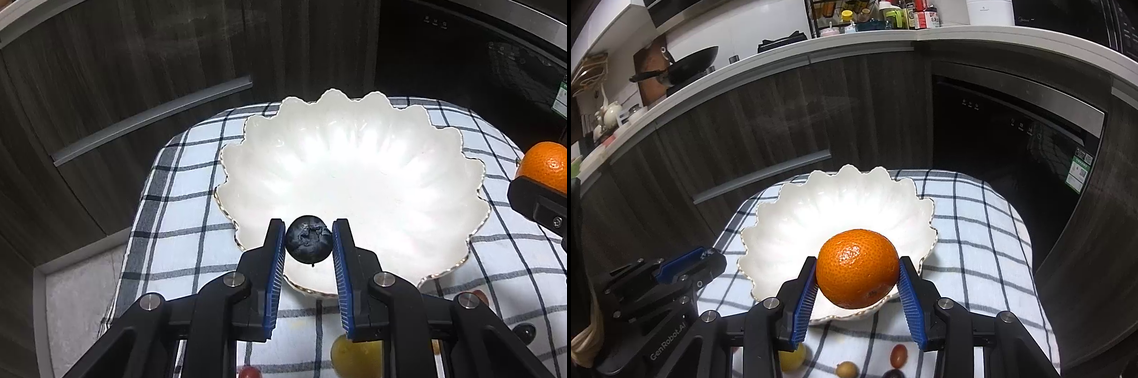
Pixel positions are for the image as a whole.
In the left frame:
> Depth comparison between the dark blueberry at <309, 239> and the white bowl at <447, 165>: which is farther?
The white bowl.
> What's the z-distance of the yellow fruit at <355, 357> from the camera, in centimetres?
16.1 cm.
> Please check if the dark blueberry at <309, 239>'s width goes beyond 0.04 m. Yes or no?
No.
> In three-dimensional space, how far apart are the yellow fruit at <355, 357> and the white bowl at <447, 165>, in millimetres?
244 mm.
